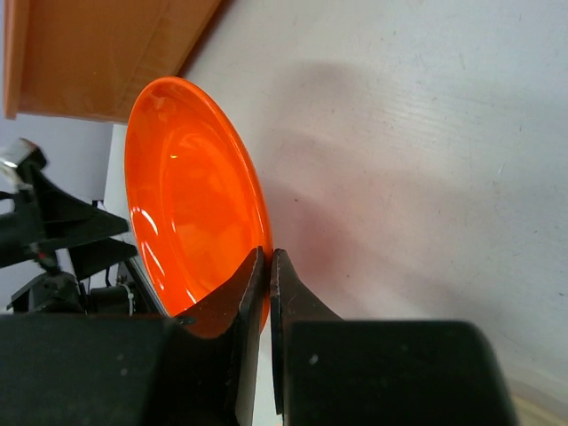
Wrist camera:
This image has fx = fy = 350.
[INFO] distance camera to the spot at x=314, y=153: 250 mm
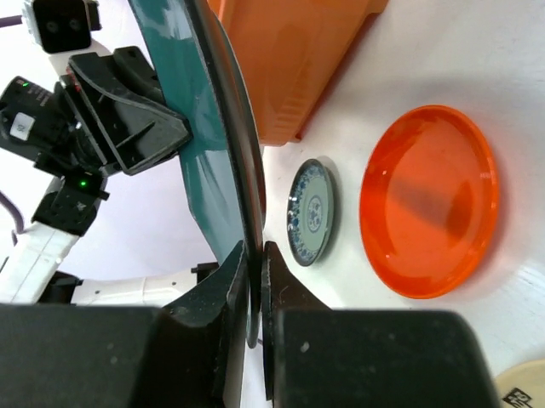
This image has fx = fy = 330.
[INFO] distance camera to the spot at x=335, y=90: 455 mm
